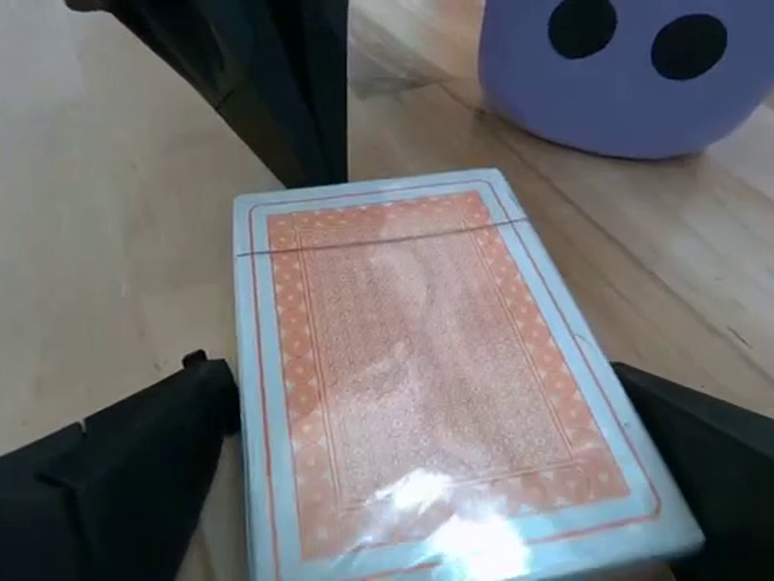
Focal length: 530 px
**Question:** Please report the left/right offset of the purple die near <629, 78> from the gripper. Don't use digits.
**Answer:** Six centimetres to the right.

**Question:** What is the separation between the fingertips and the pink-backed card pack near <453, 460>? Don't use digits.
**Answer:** Four centimetres.

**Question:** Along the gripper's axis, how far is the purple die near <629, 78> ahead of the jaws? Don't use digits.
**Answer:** Five centimetres.

